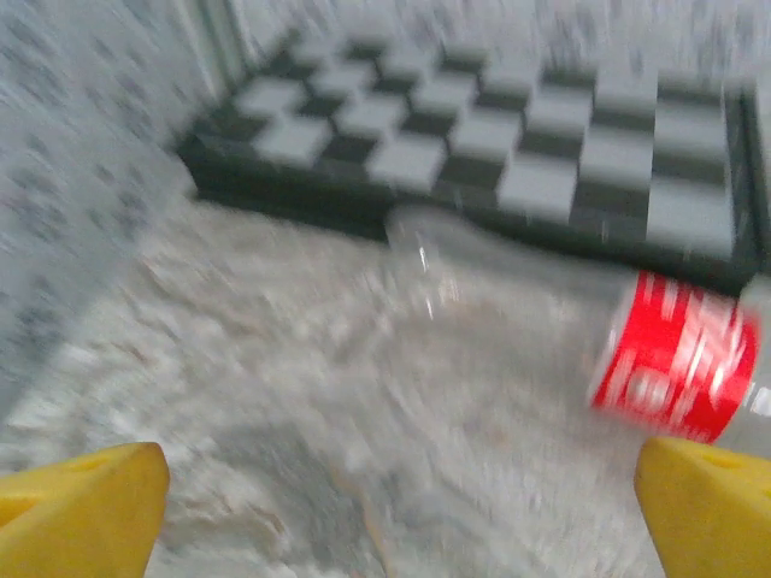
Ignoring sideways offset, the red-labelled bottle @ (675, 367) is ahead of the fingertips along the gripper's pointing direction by 0.08 m.
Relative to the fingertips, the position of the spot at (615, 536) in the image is lower.
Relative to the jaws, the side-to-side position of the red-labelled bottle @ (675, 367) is 0.10 m right.
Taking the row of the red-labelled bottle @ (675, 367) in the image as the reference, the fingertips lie below it.
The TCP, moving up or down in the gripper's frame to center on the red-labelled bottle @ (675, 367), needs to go 0.03 m down.
